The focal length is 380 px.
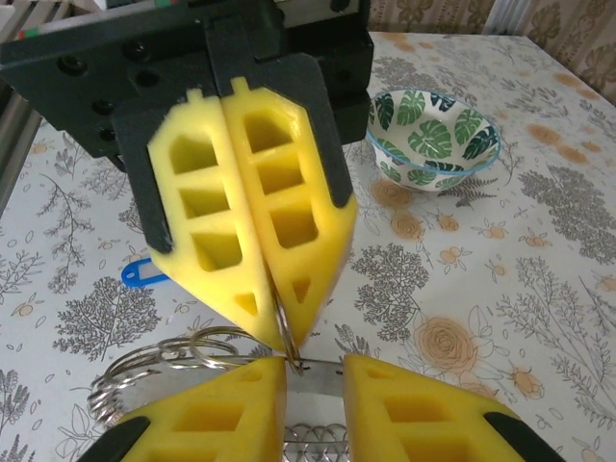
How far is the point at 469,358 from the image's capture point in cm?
25.1

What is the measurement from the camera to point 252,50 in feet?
0.30

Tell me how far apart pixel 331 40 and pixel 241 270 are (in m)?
0.08

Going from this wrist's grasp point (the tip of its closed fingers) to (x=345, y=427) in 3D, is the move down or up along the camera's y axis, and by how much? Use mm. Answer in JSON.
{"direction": "down", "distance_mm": 77}

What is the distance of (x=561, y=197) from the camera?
1.219 ft

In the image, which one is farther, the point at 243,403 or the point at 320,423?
the point at 320,423

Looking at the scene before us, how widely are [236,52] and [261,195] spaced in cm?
3.6

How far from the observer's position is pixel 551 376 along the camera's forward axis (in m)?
0.25

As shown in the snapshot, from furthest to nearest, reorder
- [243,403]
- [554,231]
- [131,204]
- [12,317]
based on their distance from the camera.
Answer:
1. [554,231]
2. [131,204]
3. [12,317]
4. [243,403]

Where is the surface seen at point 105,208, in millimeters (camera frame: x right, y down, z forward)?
(-166, -18, 302)

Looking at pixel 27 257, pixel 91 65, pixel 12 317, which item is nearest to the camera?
pixel 91 65

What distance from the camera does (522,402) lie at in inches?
9.26

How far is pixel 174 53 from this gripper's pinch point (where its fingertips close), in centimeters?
8.9

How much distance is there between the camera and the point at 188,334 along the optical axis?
0.24m

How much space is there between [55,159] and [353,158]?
0.28 metres

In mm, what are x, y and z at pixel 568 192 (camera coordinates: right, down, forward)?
(261, -38, 377)

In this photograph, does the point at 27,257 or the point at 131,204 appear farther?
the point at 131,204

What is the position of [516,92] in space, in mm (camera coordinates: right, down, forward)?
(281, -188, 508)

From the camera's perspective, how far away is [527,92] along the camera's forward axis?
51.2 cm

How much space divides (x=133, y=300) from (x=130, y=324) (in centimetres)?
1.8

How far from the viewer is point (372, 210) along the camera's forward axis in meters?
0.33

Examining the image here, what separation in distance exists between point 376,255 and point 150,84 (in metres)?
0.23

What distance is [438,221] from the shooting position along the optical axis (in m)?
0.33

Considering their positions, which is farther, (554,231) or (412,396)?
(554,231)

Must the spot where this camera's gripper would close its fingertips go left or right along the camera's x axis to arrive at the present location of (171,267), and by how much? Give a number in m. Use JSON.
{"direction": "left", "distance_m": 0.033}

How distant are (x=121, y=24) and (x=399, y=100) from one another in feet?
1.03

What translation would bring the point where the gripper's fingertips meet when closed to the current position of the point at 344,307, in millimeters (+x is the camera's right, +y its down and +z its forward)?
(22, 19, 173)
